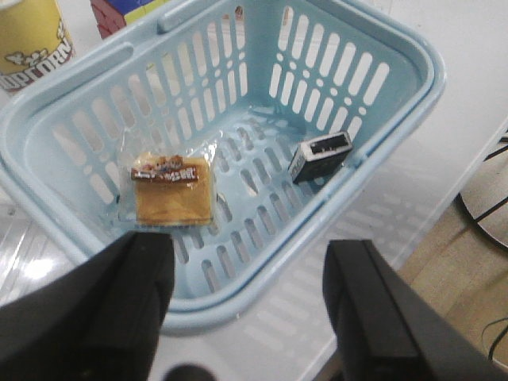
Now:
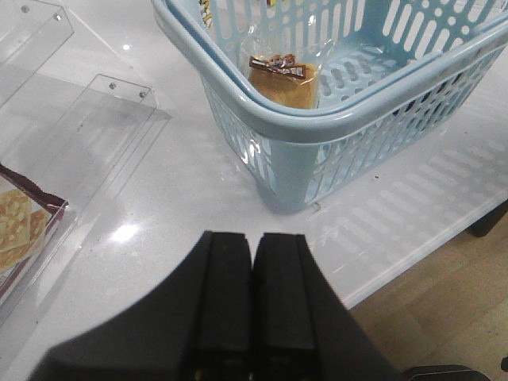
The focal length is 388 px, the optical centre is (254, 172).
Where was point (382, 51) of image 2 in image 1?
[272, 112]
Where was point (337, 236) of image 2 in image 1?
[261, 335]
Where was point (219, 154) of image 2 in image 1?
hidden
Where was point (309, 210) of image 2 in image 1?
hidden
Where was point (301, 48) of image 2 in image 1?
[189, 128]
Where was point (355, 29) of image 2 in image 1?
[242, 94]
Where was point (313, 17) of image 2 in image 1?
[194, 99]
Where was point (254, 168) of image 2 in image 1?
hidden
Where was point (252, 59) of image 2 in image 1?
[133, 172]
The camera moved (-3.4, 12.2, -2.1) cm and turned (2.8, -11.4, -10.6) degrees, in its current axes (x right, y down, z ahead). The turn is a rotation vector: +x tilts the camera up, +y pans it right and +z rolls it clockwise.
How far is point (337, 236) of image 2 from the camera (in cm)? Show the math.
In image 1: (261, 335)
Lens distortion: small
With the camera's turn undone = (261, 335) rotated by (-2.8, 11.4, 10.6) degrees = (307, 366)
Disparity in y = 366 − 236 = 130 px
Pixels from centre = 366 − 172 = 194 px
Depth = (focal length × move down − pixels from centre × move ahead) ÷ disparity = (388 × 12.2 − 194 × (-2.1)) ÷ 130 = (4733.6 − (-407.4)) ÷ 130 = 5141 ÷ 130 = 39.5 cm
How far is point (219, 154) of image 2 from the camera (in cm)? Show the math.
In image 1: hidden, so can't triangulate
Estimated depth ≈ 46.1 cm
